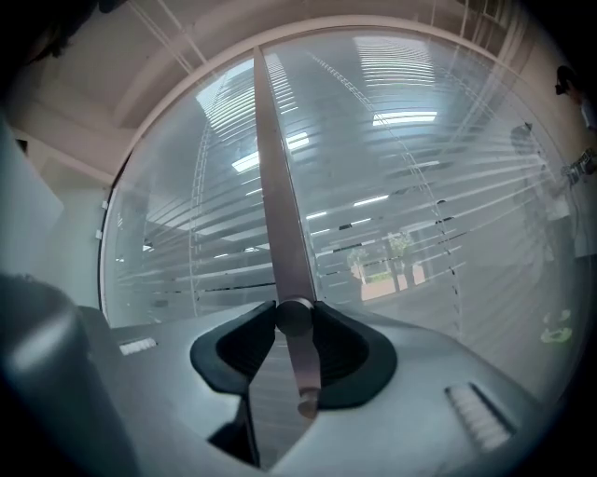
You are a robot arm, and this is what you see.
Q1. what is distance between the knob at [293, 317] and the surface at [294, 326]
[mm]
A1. Around 8 millimetres, point to point.

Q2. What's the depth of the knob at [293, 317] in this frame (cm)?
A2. Roughly 9.9 centimetres.

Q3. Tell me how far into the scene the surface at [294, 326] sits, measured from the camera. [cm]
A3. That's 9.8 centimetres.

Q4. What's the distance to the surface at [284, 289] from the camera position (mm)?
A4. Roughly 110 millimetres.

